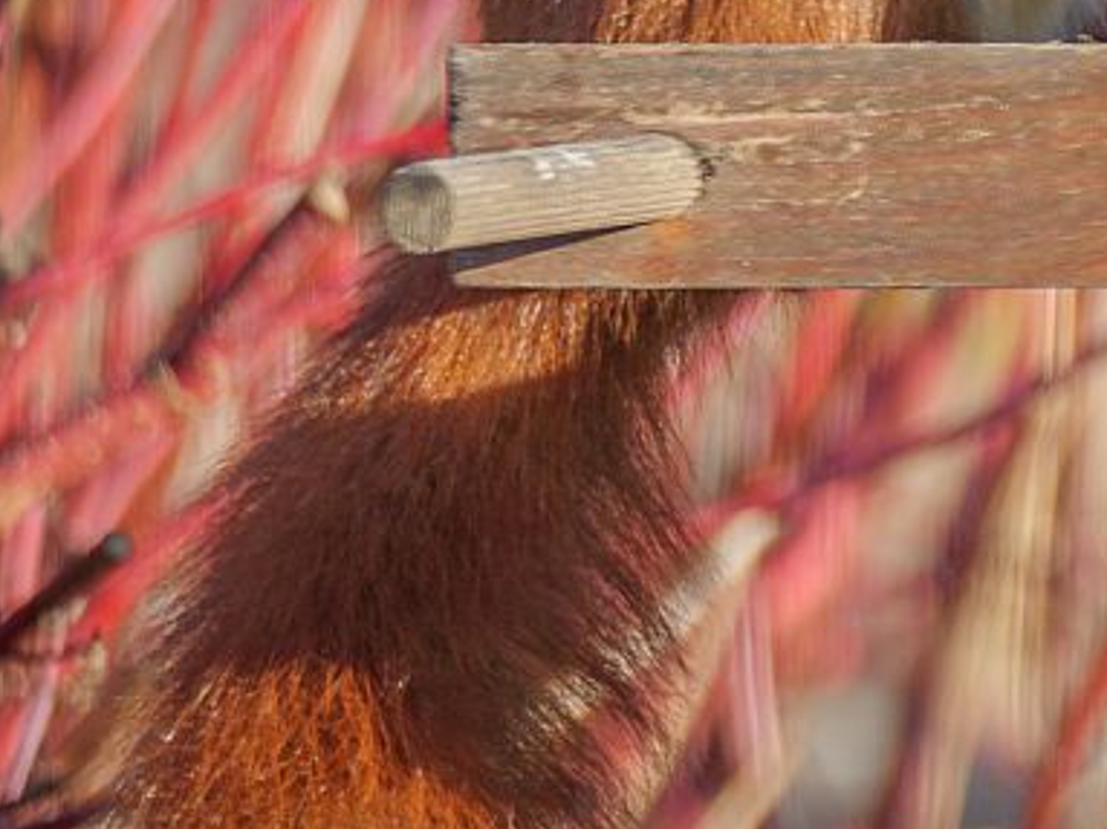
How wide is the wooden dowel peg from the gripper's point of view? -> roughly 0.4 inches
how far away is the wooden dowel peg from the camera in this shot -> roughly 22.6 inches
